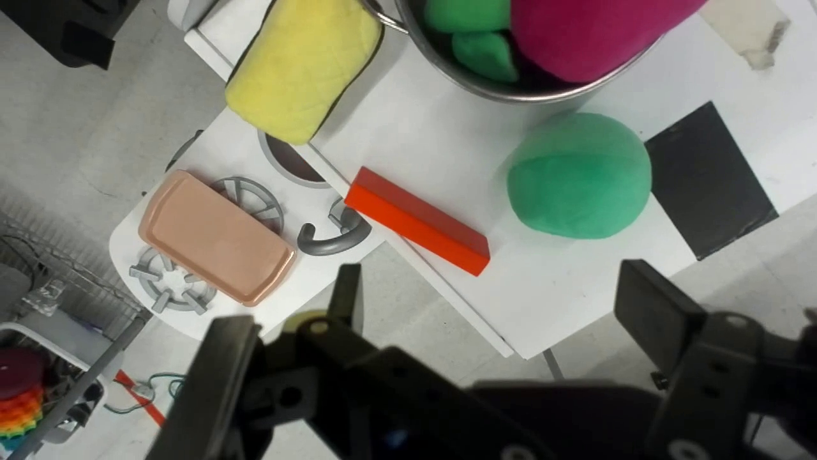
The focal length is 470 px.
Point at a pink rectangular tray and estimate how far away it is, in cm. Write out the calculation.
Location: (220, 236)
Edges: (152, 197), (278, 283)
Span in pixels = sqrt((278 - 152)^2 + (283 - 197)^2) = 153 px
Physical span: about 22.7 cm
Distance from the camera = focal length * physical span / span in pixels = 470 * 22.7 / 153 = 69.7 cm
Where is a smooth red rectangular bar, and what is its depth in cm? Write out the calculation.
Location: (417, 220)
Edges: (352, 183), (488, 262)
Span in pixels = sqrt((488 - 352)^2 + (262 - 183)^2) = 157 px
Physical span: about 8.9 cm
Distance from the camera = focal length * physical span / span in pixels = 470 * 8.9 / 157 = 26.6 cm
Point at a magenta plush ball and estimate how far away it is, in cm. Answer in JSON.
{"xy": [593, 39], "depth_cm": 17.4}
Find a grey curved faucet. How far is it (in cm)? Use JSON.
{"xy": [339, 246], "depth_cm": 55.8}
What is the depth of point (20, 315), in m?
1.184
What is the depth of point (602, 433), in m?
0.084
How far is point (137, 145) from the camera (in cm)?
118.2
